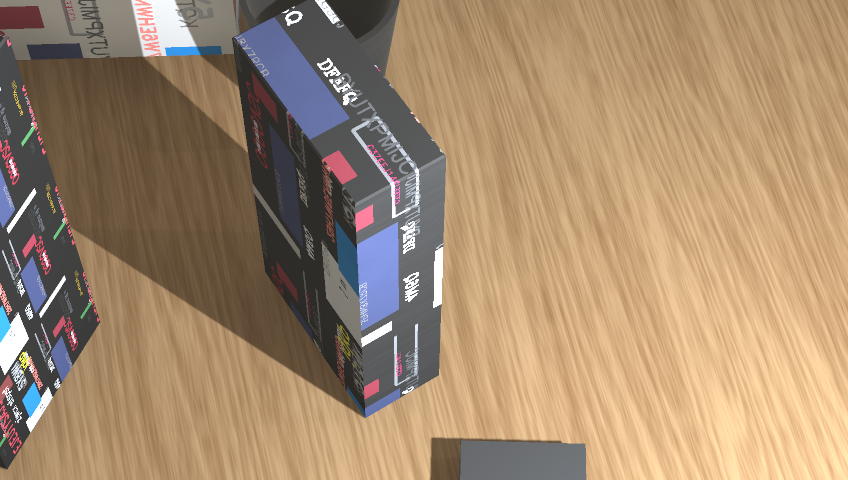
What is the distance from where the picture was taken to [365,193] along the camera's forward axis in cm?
64.6

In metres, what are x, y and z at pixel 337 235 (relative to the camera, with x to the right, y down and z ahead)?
(-0.032, -0.002, 0.686)

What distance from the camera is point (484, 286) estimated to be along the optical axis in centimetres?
83.5

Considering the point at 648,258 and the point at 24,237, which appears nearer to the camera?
the point at 24,237

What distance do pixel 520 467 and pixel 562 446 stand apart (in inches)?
0.80

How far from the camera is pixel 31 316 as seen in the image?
0.75 m

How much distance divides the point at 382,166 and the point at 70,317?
0.20 m

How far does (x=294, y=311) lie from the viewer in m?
0.82

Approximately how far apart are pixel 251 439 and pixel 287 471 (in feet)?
0.07

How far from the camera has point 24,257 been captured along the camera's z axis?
2.360 feet

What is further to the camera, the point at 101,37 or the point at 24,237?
the point at 101,37

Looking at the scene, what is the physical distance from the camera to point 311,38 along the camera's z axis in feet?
2.22

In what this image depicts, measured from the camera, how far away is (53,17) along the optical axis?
0.86 metres

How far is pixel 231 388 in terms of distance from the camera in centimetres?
80.9

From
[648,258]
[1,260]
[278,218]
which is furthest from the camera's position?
[648,258]

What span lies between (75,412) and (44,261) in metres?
0.09

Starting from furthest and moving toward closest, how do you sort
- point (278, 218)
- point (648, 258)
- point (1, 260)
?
point (648, 258), point (278, 218), point (1, 260)

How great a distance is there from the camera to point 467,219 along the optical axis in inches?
33.53

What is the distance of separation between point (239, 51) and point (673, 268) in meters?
0.26

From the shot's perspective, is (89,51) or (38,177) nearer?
(38,177)

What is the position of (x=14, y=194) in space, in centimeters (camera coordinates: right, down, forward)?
(-15.2, -1.7, 68.9)

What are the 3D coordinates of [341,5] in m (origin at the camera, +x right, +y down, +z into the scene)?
(-0.038, -0.109, 0.863)

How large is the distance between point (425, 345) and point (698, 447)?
127mm
